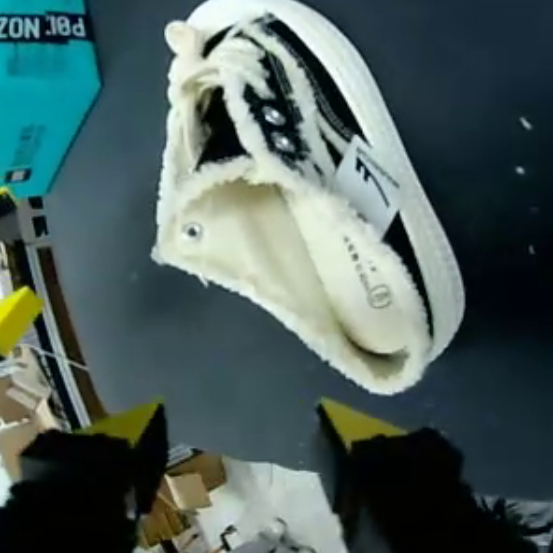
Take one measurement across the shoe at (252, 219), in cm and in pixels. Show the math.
Real size: about 14.2 cm
Edges: (159, 262), (404, 151)
Size in the image = sqrt((404 - 159)^2 + (262 - 151)^2) = 269 px
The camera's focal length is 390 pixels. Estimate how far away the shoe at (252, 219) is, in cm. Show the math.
Distance from the camera = focal length * real size / size in the image = 390 * 14.2 / 269 = 20.6 cm
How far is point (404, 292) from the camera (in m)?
0.161
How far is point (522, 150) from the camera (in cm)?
14.7
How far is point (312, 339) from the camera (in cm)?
21.0
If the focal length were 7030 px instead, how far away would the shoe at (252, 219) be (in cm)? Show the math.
Distance from the camera = focal length * real size / size in the image = 7030 * 14.2 / 269 = 371.1 cm
